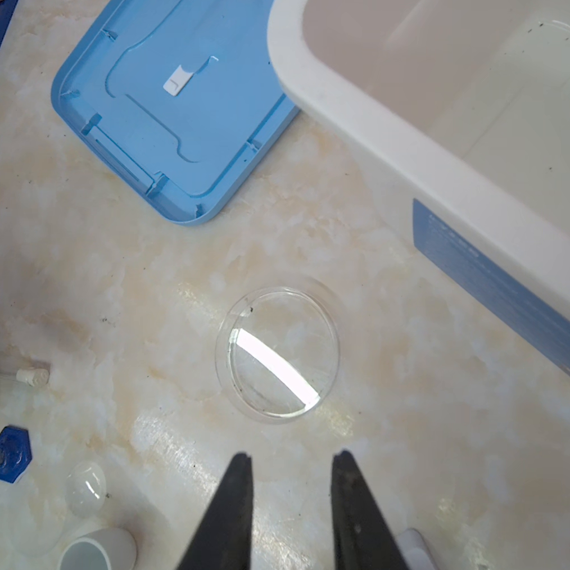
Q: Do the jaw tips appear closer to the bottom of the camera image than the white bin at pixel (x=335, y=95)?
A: yes
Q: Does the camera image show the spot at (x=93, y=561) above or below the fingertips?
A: below
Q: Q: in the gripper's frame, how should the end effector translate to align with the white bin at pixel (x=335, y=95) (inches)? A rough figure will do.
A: right 1in, up 3in
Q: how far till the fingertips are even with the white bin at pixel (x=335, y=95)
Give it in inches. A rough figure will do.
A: roughly 3in
